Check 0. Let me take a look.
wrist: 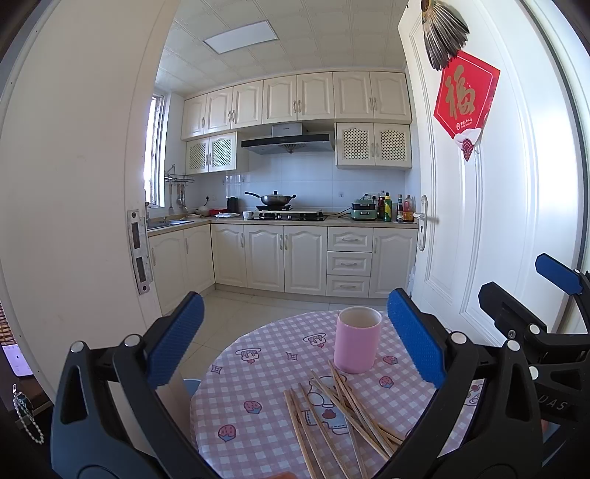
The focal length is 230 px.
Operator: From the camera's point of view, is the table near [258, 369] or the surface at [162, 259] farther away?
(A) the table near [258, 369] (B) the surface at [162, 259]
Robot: (B) the surface at [162, 259]
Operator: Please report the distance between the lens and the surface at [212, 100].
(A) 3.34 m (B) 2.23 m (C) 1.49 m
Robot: (B) 2.23 m
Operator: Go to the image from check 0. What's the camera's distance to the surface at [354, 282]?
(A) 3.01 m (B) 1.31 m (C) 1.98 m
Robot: (C) 1.98 m
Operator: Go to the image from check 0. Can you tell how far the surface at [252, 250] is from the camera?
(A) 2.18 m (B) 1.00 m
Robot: (A) 2.18 m
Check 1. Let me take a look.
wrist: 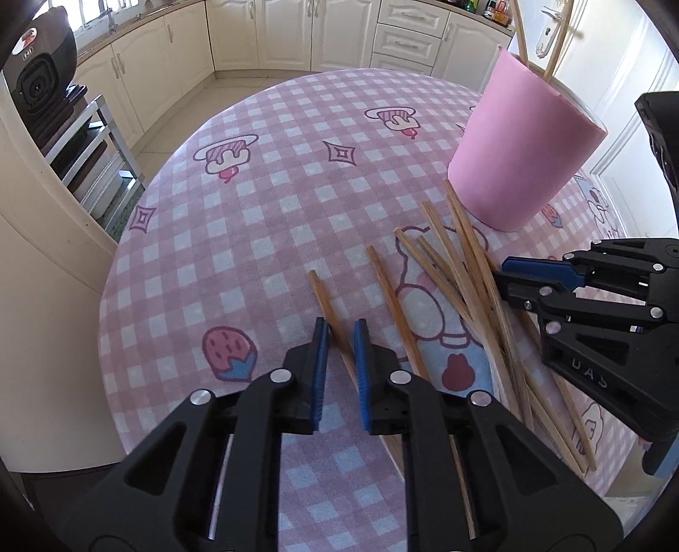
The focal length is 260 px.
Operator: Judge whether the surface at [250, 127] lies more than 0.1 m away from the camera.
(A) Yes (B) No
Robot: (A) Yes
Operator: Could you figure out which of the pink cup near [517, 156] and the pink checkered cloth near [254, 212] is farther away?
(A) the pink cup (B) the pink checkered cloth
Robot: (B) the pink checkered cloth
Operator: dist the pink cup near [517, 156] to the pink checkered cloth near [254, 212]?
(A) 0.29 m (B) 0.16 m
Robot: (B) 0.16 m
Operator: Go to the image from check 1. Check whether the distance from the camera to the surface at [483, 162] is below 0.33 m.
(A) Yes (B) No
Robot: (A) Yes
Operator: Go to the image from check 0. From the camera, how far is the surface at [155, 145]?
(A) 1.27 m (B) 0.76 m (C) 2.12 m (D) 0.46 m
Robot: (C) 2.12 m
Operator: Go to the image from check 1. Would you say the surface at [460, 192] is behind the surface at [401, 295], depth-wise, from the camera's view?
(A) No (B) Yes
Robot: (B) Yes
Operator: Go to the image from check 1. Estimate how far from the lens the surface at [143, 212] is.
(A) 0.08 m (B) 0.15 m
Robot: (B) 0.15 m
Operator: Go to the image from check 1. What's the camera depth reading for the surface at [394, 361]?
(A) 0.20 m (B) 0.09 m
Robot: (B) 0.09 m
